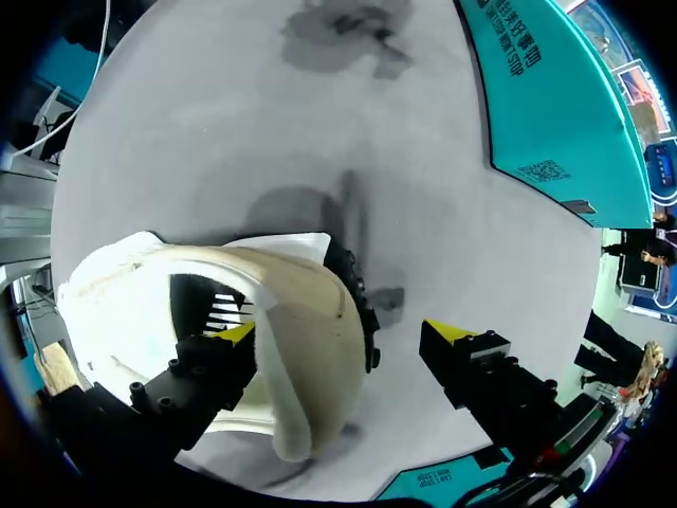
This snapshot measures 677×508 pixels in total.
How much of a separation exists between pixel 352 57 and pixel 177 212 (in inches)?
7.87

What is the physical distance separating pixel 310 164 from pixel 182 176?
107 mm

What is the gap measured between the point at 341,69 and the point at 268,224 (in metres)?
0.145

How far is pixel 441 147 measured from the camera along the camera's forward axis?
6.33 inches

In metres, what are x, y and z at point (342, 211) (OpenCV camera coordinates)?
(-0.001, -0.023, 0.154)

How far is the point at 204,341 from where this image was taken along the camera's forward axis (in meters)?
0.068

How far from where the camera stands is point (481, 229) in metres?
0.167

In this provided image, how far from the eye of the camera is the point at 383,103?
155 millimetres

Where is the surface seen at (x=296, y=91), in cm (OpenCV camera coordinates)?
(-3.7, -12.2, 14.7)

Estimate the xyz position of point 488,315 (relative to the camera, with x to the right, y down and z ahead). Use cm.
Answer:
(13.6, 6.8, 17.1)

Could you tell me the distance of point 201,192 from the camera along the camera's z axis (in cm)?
14.3

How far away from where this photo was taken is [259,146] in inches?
5.78

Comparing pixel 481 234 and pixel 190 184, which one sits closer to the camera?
pixel 190 184

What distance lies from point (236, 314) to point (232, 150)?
0.119 m

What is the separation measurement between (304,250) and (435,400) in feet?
0.637

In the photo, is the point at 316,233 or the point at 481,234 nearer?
the point at 316,233

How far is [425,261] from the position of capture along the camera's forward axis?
0.532 ft

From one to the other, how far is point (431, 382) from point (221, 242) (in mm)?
215

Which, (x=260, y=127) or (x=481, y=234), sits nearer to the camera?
(x=260, y=127)

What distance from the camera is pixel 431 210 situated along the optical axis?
0.529ft

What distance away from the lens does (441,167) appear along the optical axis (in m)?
0.161
